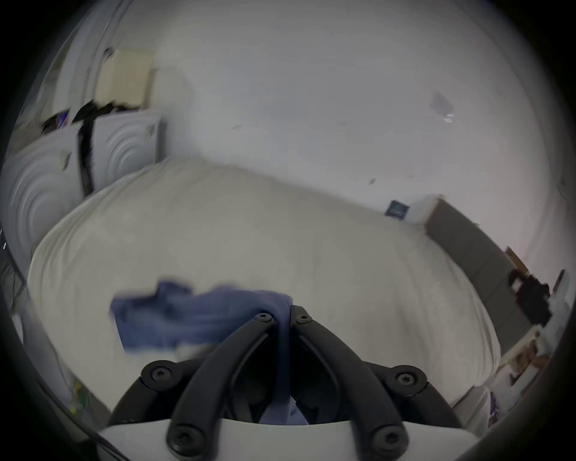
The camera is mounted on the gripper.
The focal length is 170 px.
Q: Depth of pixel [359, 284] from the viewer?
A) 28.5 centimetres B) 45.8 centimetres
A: B)
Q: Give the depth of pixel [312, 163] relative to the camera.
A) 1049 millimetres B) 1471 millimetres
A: A)
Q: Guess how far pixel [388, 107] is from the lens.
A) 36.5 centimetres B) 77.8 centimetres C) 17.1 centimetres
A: B)
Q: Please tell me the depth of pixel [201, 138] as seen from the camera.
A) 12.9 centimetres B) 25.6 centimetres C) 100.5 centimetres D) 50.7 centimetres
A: C)
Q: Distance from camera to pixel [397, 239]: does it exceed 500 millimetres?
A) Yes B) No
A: A)
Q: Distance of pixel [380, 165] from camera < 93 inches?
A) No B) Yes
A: B)
